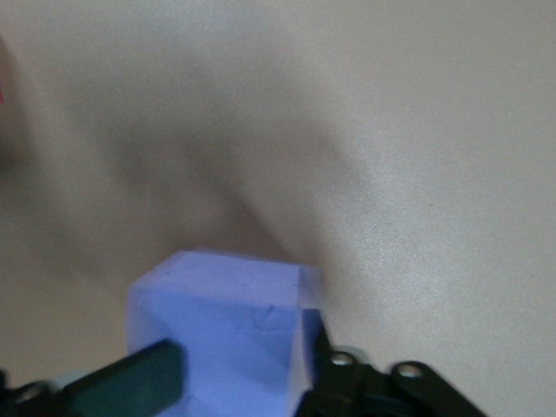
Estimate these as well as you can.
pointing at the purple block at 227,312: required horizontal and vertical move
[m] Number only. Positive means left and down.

0.002, -0.025

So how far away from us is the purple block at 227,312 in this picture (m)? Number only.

0.121

